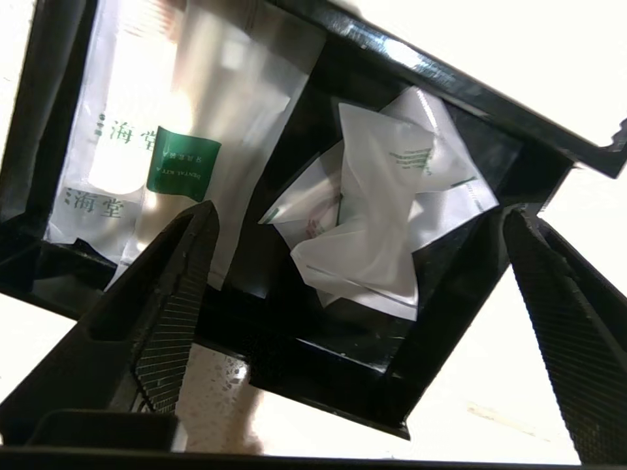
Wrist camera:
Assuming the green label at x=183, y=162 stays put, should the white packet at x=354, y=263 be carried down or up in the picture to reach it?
up

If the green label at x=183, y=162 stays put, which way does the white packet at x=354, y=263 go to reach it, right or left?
left

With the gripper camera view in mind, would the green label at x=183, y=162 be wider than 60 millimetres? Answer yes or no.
no

